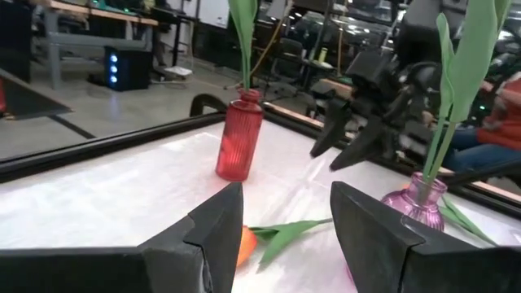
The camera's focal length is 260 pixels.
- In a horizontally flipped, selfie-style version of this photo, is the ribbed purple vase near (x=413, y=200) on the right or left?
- left
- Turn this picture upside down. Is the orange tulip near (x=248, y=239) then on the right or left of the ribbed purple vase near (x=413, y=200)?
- right
